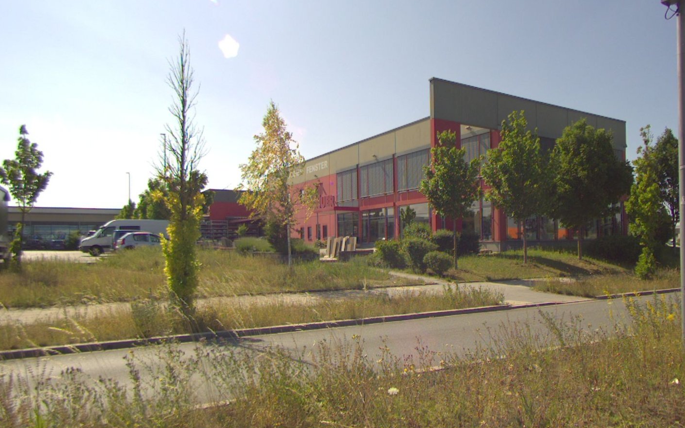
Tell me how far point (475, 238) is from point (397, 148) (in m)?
16.4

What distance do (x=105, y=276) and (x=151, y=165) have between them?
7.35 m

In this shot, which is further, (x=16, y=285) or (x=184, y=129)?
(x=16, y=285)

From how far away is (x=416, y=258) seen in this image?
70.6 ft

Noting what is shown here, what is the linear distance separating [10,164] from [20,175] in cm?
87

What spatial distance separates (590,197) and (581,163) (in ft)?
6.54

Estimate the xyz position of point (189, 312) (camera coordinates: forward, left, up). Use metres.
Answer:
(9.43, 2.99, -1.86)

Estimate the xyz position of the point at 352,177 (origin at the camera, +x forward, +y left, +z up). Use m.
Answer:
(52.34, -1.14, 3.76)

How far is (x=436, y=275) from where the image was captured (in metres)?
19.7

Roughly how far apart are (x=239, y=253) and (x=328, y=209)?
95.8ft

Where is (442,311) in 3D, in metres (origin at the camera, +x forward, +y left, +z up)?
(10.93, -2.34, -2.18)

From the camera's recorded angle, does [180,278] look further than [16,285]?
No

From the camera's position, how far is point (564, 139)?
89.7ft

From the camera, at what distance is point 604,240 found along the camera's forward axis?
29852 mm

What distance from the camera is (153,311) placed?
869 cm

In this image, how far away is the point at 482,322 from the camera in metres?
9.27

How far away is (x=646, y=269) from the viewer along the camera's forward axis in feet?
60.4

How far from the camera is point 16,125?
17568mm

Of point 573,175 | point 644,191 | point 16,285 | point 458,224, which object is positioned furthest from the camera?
point 458,224

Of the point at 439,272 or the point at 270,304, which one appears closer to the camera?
the point at 270,304

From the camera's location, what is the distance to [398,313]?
33.9 ft

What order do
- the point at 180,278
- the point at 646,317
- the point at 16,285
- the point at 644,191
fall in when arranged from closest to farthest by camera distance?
the point at 646,317
the point at 180,278
the point at 16,285
the point at 644,191

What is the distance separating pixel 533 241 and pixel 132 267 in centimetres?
2627
